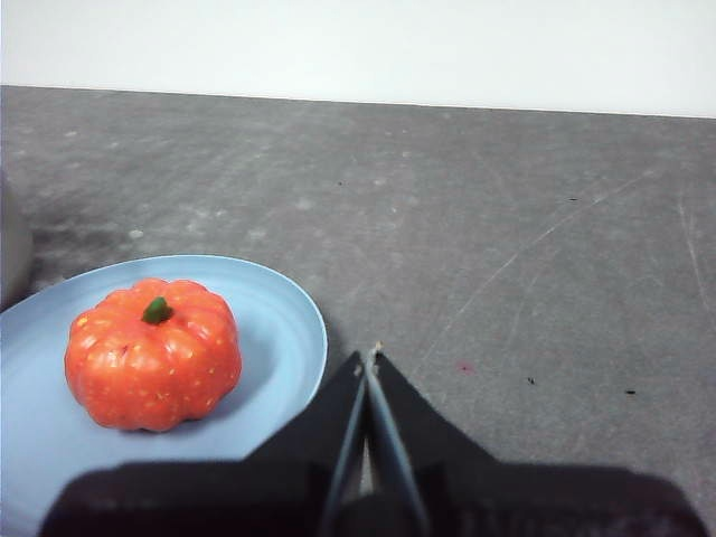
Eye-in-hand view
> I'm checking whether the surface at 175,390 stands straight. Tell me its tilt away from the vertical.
3 deg.
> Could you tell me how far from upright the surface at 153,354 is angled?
58 deg.
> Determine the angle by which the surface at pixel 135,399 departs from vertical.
5 deg.
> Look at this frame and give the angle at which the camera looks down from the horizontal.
34 deg.
